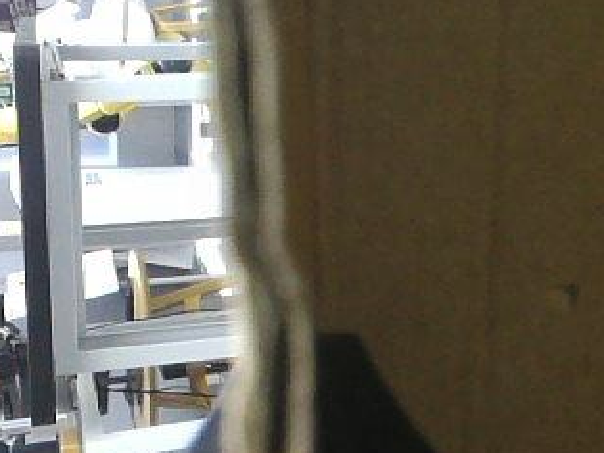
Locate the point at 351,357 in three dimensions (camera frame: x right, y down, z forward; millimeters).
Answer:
(6, 15, 110)

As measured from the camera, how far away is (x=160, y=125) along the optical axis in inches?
227.43

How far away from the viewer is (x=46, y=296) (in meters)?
2.211

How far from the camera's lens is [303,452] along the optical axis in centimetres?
9.6

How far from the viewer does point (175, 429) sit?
241.8 cm

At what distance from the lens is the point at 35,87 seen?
2.170 m

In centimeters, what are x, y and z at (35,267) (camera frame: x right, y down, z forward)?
(-61.7, 9.4, 220.7)

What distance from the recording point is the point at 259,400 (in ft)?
0.326

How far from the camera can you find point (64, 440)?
2.350 m

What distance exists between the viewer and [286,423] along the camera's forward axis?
3.81 inches

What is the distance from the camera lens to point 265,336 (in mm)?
118
